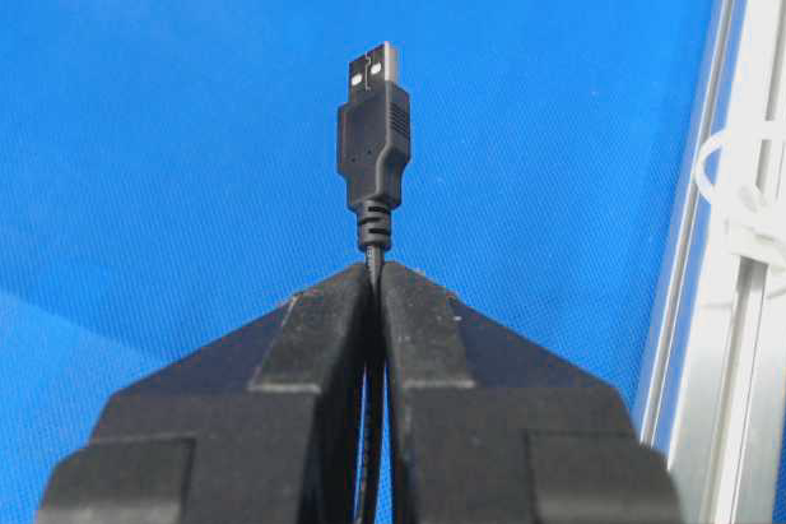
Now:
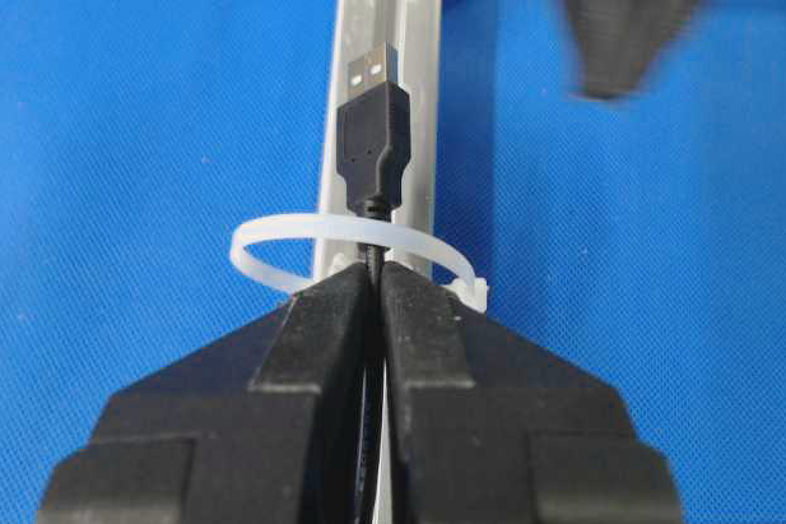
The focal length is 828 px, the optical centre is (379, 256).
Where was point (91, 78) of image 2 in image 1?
out of view
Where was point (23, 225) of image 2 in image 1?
[444, 93]
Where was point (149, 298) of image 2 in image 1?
[541, 178]
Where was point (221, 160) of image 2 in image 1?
[610, 81]
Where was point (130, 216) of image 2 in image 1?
[531, 108]
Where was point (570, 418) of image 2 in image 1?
on the gripper
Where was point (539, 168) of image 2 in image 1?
out of view
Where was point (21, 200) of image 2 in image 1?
[443, 73]
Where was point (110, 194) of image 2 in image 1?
[516, 86]
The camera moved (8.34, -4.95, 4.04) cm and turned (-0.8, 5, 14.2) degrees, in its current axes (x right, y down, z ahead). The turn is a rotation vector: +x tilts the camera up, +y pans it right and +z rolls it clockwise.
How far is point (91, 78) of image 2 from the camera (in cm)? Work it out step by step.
Match in image 1: out of view, so can't triangulate
Estimated depth ≈ 25.4 cm
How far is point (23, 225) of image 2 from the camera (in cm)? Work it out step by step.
Match in image 1: (444, 93)
Lens distortion: small
Without the rotation = (444, 93) rotated by (0.8, -5, -14.2) degrees = (329, 79)
Disparity in x = 329 - 23 = 306 px
Pixels from centre = 329 - 379 = -50 px
Depth = (focal length · move right - pixels from centre · move ahead) / disparity = (828 · 8.34 - (-50) · 4.04) / 306 = (6905.52 - (-202)) / 306 = 7107.52 / 306 = 23.2 cm
